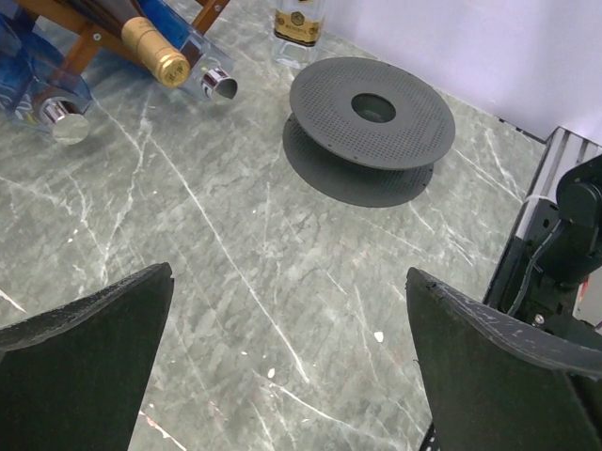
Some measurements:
Q: How far into the scene is the surface at [458, 432], counting from the camera? Answer in a sentence.
A: I'd estimate 3.9 in.
Q: Compare the depth of the surface at [225, 398] and the surface at [567, 390]. Which is farther? Answer in a sentence.
A: The surface at [225, 398] is further.
Q: distance between the surface at [7, 74] and the surface at [225, 398]? Tell me briefly.
A: About 13.8 in apart.
Q: If you stretched a string from the surface at [458, 432] straight to the surface at [517, 172], how long would it be? Tell me briefly.
A: Approximately 21.2 in.
Q: Depth of the surface at [27, 91] from the viewer? Tell me briefly.
A: 14.2 in from the camera.
Q: what is distance of the surface at [41, 100] to the camera
Answer in a sentence.
A: The camera is 14.5 in from the surface at [41, 100].
Q: Which sits in front relative to the camera, the surface at [7, 74] or the surface at [517, 172]? Answer in a sentence.
A: The closer one is the surface at [7, 74].
